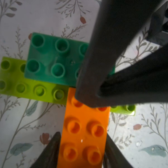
Before grasping, in my camera's picture, do I need to go up or down to point straight at the orange brick located at <85, 131>?
up

Which way should I jog the tool to line it up with the lime brick located at <30, 88>, left or right?
left

what sideways move puts the gripper in line with the orange brick located at <85, 131>?
2 mm right

In the wrist cam, what up/down offset separates the end effector's pointing axis from the lime brick located at <30, 88>?
46 mm up

How far must you still advance to be level with the lime brick located at <30, 88>?
about 11 mm

